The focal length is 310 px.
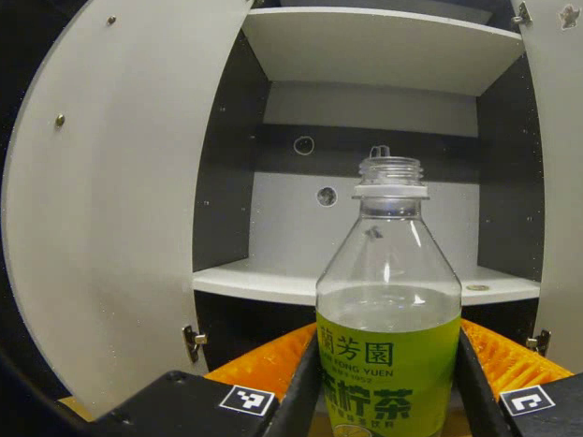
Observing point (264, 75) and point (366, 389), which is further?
point (264, 75)

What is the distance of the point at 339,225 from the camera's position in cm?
58.8

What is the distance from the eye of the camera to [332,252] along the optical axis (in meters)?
0.595

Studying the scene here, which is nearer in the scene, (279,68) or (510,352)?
(510,352)

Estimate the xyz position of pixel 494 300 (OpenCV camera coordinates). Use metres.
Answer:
(0.227, 0.119, 0.286)

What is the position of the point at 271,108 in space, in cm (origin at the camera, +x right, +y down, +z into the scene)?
(-5.4, -25.7, 60.3)

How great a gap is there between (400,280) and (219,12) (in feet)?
1.275

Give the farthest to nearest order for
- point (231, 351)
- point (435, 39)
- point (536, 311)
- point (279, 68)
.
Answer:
point (279, 68)
point (231, 351)
point (435, 39)
point (536, 311)

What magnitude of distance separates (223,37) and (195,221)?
266mm

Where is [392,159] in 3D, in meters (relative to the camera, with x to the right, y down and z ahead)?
(0.036, -0.025, 0.105)

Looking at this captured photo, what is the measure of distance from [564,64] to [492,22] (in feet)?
0.903

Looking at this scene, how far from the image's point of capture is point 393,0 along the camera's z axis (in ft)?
1.353

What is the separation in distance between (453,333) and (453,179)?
53.8 centimetres

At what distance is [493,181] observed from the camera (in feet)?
1.501

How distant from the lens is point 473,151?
527 mm

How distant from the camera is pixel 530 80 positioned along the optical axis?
0.298 metres

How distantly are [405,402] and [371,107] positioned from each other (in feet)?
1.946

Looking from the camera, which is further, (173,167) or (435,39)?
(435,39)

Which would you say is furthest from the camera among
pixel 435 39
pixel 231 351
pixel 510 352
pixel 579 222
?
pixel 231 351

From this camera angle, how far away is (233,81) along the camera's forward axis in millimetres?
427

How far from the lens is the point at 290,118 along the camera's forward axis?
0.595 meters

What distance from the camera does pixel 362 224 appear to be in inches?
4.37

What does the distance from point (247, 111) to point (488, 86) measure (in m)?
0.480
